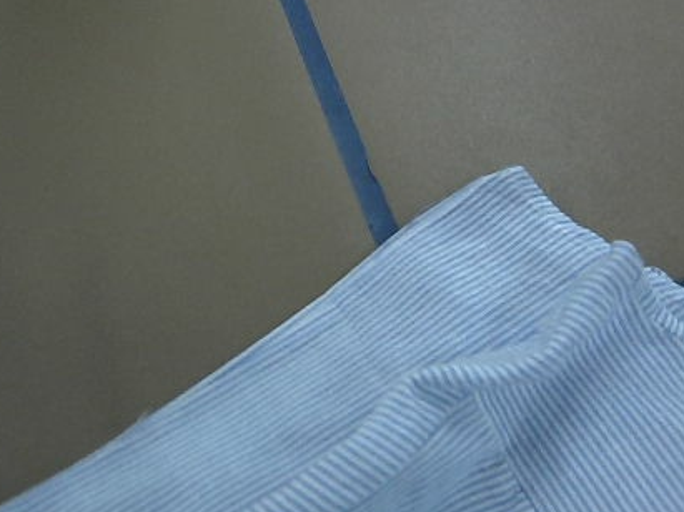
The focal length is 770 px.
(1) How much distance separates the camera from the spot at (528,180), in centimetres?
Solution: 27.6 cm.
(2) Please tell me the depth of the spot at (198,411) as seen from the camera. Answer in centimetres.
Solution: 26.1 cm.
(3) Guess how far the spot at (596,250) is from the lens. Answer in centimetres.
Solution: 26.3 cm.
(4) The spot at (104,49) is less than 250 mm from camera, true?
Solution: Nope.
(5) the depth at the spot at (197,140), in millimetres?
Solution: 307 mm.
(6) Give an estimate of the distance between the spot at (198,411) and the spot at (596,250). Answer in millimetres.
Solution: 145 mm.
